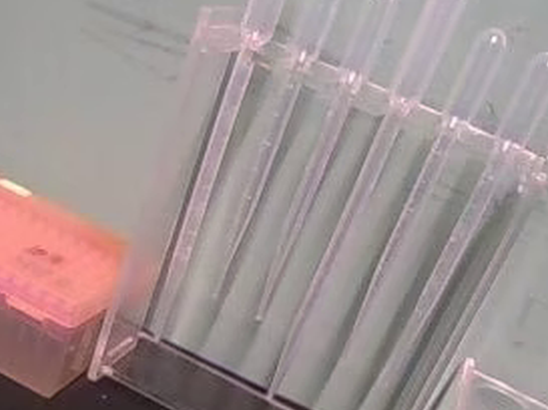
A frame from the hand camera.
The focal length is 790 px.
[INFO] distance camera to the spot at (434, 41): 14.7 inches.
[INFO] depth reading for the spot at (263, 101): 16.0 inches.
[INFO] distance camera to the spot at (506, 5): 14.2 inches.
